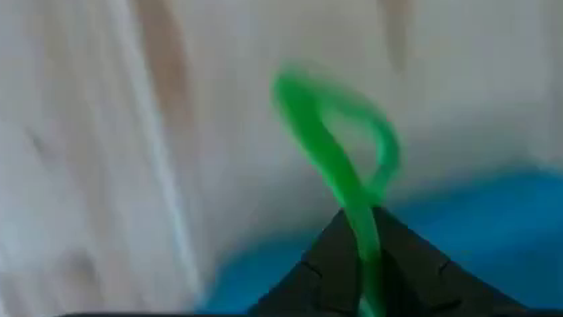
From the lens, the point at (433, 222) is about 17.8 centimeters away.
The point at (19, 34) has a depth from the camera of 18.1 centimeters.
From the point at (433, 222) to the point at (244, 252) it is 8.7 centimeters.
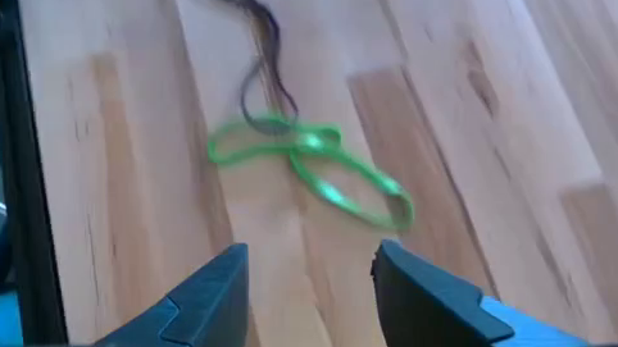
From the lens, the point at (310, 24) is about 26.5 centimeters away.
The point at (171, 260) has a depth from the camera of 21.7 centimeters.
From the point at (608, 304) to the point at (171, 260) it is 24.0 centimeters.
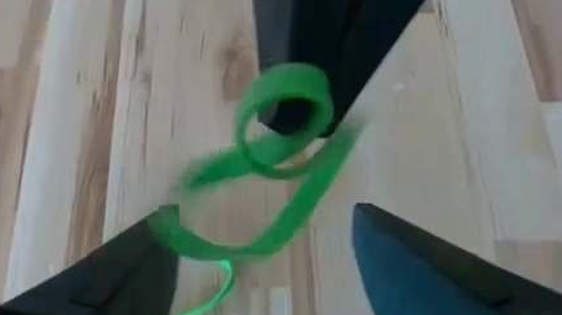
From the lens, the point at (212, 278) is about 18.8 centimeters away.
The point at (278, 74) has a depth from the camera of 6.4 centimeters.
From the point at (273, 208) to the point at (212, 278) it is 4.3 centimeters.
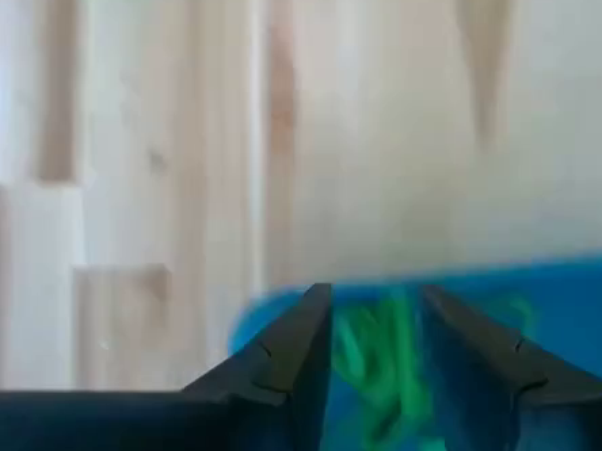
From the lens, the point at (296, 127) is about 21.1 centimeters away.
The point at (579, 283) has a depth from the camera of 20.1 centimeters.
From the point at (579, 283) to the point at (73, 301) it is 23.9 centimeters.
